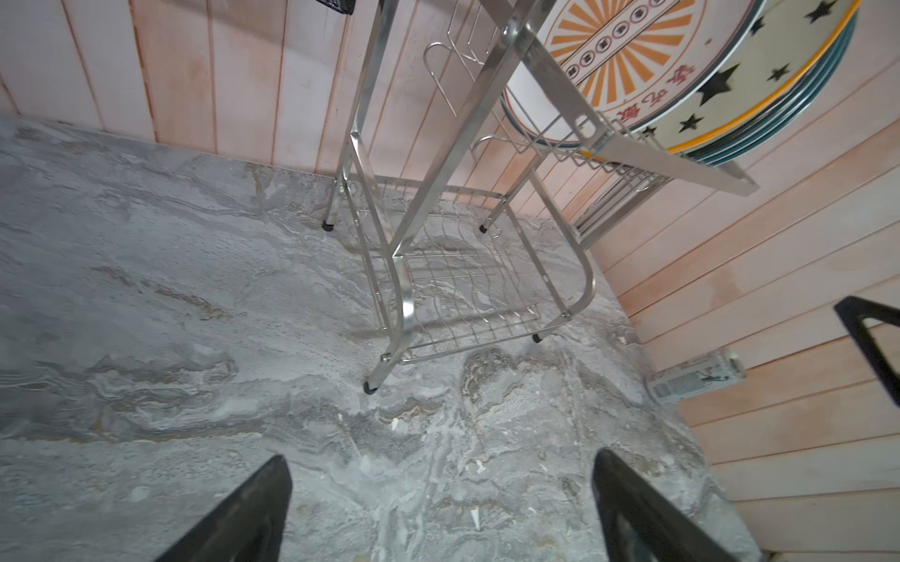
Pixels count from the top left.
Q: in the end effector's frame, how should the end effector translate to align with the orange sunburst at column 633, row 59? Report lengths in cm.
=> 14.2 to the right, 12.5 up
how far forward along the gripper's axis is the orange sunburst at column 633, row 59 relative to the finger tips
Report lengths in cm.
=> 21.0
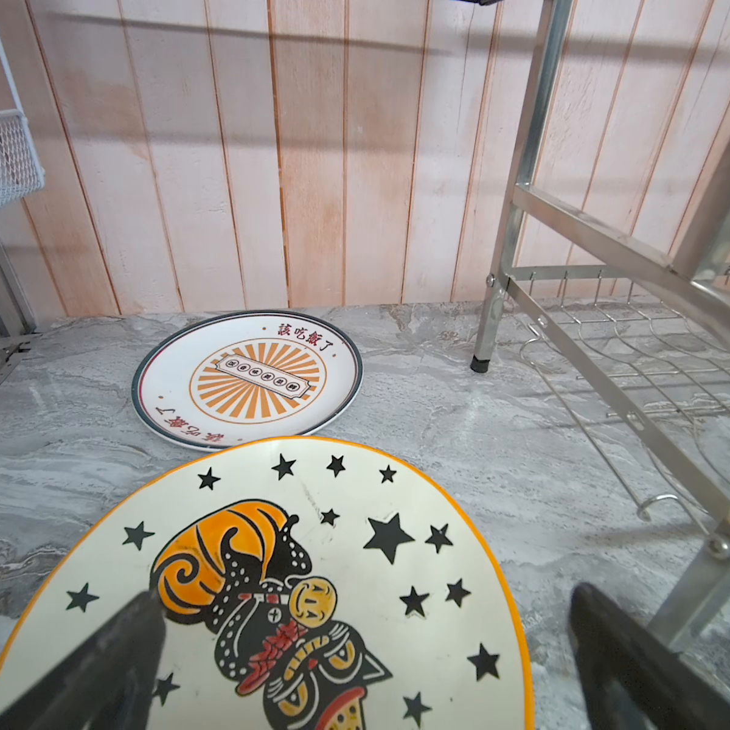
how far forward along the gripper's axis is the small sunburst plate at column 247, row 378 relative to the finger tips
Report lengths in cm.
=> 24.6
